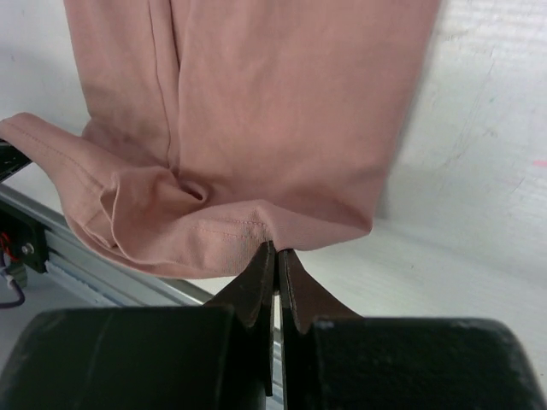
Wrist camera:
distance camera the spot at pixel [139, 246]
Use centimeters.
17.6 cm

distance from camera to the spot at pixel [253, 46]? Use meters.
0.181 m

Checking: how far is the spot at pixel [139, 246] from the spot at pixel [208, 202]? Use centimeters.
5.6 cm

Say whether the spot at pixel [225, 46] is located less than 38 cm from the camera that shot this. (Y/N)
Y

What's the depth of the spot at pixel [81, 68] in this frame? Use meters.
0.249 m

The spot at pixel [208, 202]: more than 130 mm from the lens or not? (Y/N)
Y

